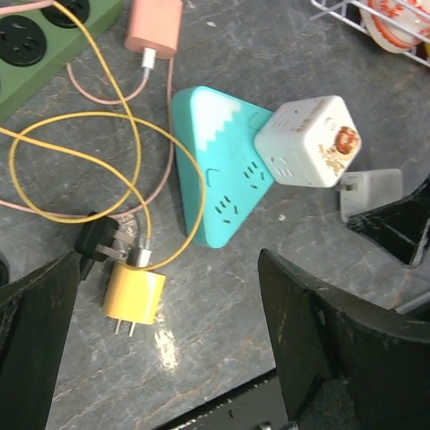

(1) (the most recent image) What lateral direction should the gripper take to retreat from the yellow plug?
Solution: right
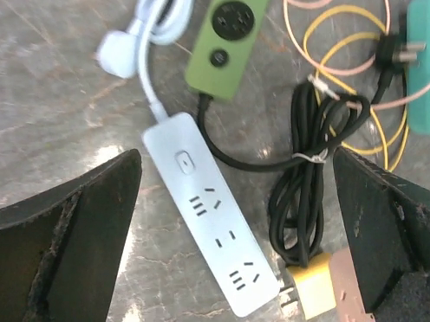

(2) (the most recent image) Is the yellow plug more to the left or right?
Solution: right
